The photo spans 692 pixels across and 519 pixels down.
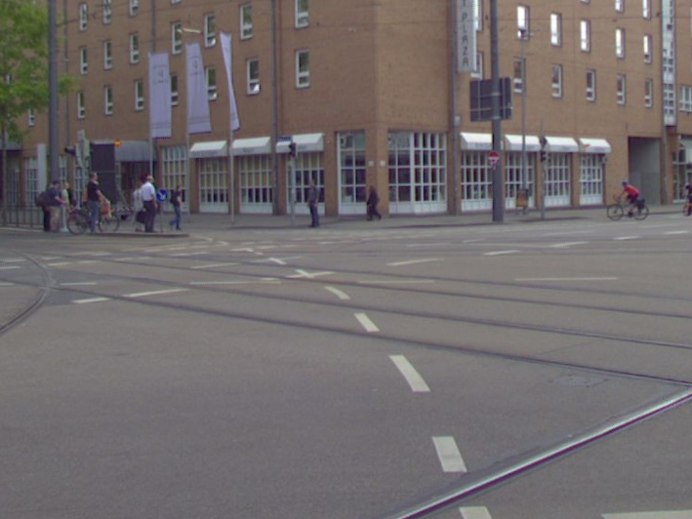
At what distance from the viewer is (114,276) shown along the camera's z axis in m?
16.9

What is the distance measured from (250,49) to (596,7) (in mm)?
21428

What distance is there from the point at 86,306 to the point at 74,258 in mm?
9873

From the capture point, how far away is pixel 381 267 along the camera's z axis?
17.2 meters

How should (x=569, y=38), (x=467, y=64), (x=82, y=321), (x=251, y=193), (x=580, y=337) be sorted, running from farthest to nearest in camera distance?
(x=569, y=38) > (x=251, y=193) > (x=467, y=64) > (x=82, y=321) > (x=580, y=337)

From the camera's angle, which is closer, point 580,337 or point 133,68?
point 580,337

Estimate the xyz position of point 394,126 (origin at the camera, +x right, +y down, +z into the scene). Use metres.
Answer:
(2.16, -5.71, 42.47)

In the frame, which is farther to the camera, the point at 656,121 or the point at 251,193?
the point at 656,121

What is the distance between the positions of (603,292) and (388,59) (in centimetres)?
3043

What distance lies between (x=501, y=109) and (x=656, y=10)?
26343 mm

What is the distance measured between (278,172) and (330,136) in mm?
4061

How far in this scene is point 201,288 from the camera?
1448cm

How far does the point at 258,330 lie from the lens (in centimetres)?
1010

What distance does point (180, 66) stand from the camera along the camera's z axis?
174 feet

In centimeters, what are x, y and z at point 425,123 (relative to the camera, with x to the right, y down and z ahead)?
(363, -606, 4406)

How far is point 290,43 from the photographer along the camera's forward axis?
4559 cm

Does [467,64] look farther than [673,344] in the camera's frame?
Yes

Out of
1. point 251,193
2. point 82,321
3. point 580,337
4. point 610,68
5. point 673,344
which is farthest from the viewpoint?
point 610,68

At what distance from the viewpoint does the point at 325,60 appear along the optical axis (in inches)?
1723

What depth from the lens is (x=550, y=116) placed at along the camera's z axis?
5221 centimetres

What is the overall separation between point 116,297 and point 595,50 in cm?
4762

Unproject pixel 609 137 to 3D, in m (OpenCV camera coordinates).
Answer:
(15.74, -7.07, 57.36)

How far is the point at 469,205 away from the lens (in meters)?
47.1
